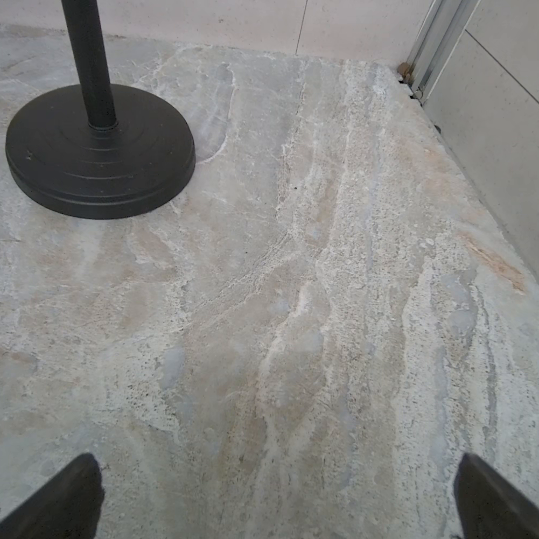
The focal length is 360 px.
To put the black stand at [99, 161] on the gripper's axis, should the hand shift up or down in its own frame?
Up.

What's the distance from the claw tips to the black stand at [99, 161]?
194 mm.

